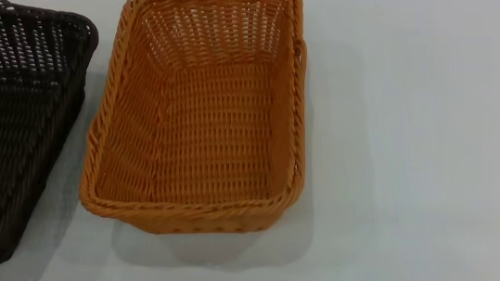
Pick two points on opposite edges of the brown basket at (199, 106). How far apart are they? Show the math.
Real size ≈ 19.2 cm
Opposite edges: (101, 103), (304, 106)
Apparent size = sqrt((304 - 101)^2 + (106 - 103)^2) = 203 px
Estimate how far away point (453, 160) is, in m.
0.55
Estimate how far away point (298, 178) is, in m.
0.47
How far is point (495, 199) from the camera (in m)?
0.52
